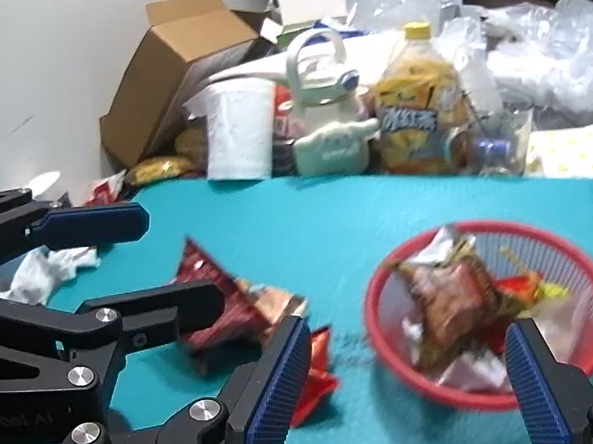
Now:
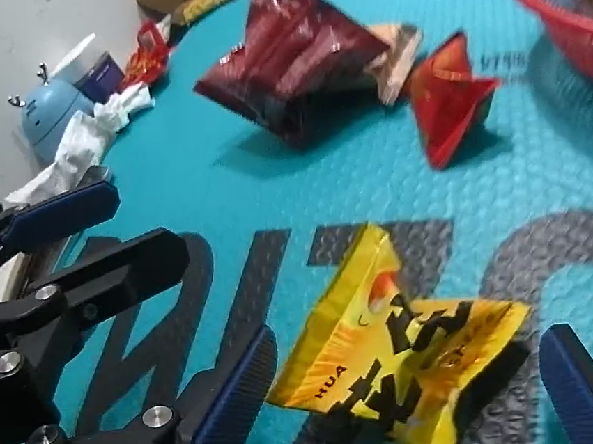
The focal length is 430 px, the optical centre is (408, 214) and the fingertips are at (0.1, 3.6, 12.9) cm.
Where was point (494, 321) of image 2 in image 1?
out of view
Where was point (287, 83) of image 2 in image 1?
[198, 337]
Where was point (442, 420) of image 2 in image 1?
out of view
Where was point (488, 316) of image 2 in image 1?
out of view
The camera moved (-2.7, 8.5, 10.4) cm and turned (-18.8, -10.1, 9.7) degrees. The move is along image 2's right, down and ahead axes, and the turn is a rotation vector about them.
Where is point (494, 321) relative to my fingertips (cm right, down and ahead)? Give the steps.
Same point in image 1: out of view, so can't triangulate
Depth by eye ≈ 13.7 cm
Right of the camera ≈ 2.8 cm
Down from the camera ≈ 3.6 cm
From the fingertips = (right, down, depth) − fingertips = (2.8, 3.6, 13.7) − (0.1, 3.6, 12.9) = (2.7, 0.0, 0.8) cm
Between the fingers? maybe
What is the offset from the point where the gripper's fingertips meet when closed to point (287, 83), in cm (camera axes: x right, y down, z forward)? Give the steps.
Same point in image 1: (198, 337)
Lens distortion: too large to triangulate
Depth by eye ≈ 22.5 cm
Right of the camera ≈ -6.7 cm
Down from the camera ≈ -7.3 cm
From the fingertips = (right, down, depth) − fingertips = (-6.7, -7.3, 22.5) − (0.1, 3.6, 12.9) = (-6.8, -10.9, 9.6) cm
Between the fingers? no
